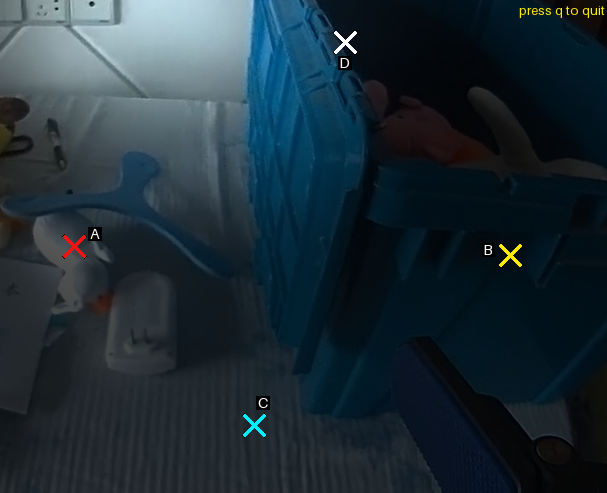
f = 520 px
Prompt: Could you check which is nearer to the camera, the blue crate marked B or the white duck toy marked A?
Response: blue crate

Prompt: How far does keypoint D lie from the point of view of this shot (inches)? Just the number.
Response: 29.4

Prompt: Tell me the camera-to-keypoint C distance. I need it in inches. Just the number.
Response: 17.6

